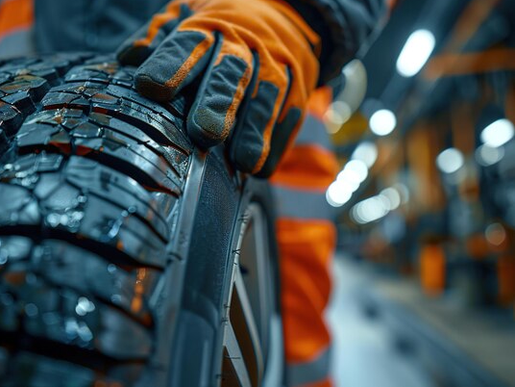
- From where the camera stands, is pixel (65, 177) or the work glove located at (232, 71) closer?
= pixel (65, 177)
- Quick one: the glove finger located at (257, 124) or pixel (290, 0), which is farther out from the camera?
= pixel (290, 0)
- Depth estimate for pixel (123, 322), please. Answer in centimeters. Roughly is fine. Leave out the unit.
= 24
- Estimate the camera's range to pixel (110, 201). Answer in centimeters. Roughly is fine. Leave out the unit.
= 26
